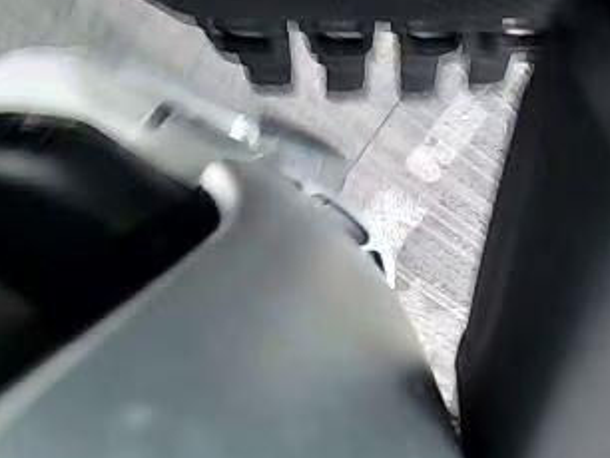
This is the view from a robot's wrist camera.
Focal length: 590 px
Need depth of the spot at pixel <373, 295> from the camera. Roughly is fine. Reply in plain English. The distance from the camera to the spot at pixel <373, 295> is 8 cm.
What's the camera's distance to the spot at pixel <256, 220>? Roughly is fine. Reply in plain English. Seen from the camera, the spot at pixel <256, 220> lies at a depth of 8 cm.
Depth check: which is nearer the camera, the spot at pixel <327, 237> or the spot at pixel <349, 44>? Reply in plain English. Of the two, the spot at pixel <327, 237> and the spot at pixel <349, 44>, the one nearest the camera is the spot at pixel <327, 237>.
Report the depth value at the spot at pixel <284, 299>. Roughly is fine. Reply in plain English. Measured from the camera, the spot at pixel <284, 299> is 7 cm away.
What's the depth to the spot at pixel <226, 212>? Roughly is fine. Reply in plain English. Measured from the camera, the spot at pixel <226, 212> is 8 cm away.
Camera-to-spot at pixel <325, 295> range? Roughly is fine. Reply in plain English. Seen from the camera, the spot at pixel <325, 295> lies at a depth of 8 cm.
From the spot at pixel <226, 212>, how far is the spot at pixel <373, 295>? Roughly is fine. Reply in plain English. The distance separating the spot at pixel <226, 212> and the spot at pixel <373, 295> is roughly 2 cm.
